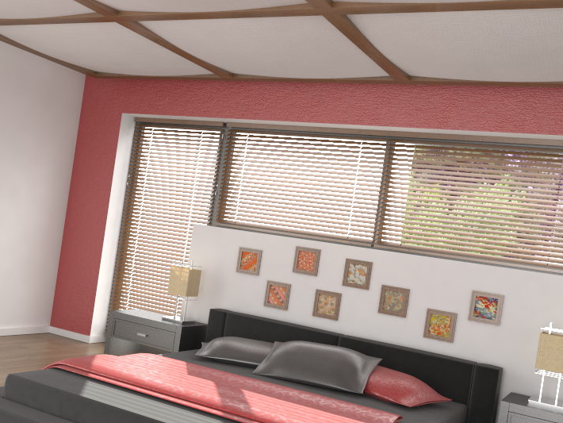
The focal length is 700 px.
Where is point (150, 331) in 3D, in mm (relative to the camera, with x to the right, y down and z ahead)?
(-1005, 917, 5308)

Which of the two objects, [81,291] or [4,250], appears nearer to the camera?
[4,250]

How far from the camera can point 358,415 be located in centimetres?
358

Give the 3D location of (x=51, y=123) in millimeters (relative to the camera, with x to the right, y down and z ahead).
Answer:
(-2065, -790, 6228)

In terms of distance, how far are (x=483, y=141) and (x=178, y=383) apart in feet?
9.36

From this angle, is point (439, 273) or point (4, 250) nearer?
point (439, 273)

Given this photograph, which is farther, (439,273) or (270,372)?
(439,273)

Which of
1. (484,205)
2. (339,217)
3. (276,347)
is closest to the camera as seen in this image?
(276,347)

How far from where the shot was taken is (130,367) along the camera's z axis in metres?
3.79

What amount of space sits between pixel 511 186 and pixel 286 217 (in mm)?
1712

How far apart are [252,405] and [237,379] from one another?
639 mm

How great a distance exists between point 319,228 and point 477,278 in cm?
134

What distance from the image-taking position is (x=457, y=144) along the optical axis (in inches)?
203

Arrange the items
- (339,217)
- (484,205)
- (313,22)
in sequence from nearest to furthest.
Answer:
1. (313,22)
2. (484,205)
3. (339,217)

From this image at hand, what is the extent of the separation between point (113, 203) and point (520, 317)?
11.8 feet

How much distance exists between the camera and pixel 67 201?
21.3ft

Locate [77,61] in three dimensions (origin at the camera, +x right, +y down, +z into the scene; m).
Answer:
(-1.63, -1.19, 5.56)

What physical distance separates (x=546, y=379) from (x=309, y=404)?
1.72m

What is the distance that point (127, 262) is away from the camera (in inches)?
250

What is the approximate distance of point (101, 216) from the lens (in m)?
6.31

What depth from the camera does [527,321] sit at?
15.0ft

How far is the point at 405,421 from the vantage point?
12.3ft

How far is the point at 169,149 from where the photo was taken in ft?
20.6
